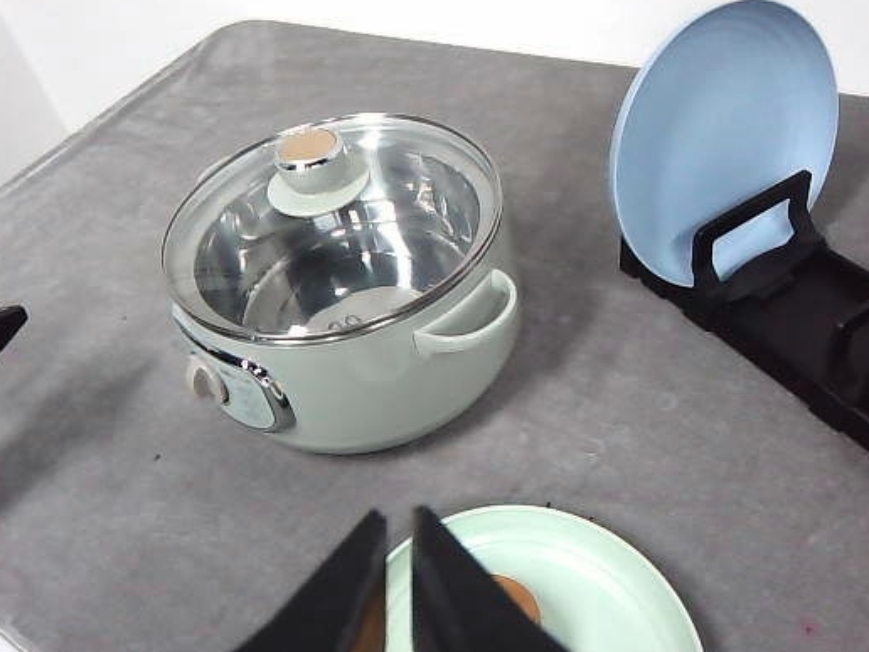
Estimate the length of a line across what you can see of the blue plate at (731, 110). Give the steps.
Physical span ≈ 19.1 cm
Opposite edges: (614, 204), (829, 62)
Apparent span = √((829 − 614)² + (204 − 62)²) = 258 px
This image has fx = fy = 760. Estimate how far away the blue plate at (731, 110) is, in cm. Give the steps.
Distance from the camera = focal length × physical span / apparent span = 760 × 19.1 / 258 = 56.3 cm
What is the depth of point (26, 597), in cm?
52.7
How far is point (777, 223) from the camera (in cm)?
58.3
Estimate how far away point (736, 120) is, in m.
0.560
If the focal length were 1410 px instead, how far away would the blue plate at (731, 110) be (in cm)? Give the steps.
Distance from the camera = focal length × physical span / apparent span = 1410 × 19.1 / 258 = 104.4 cm
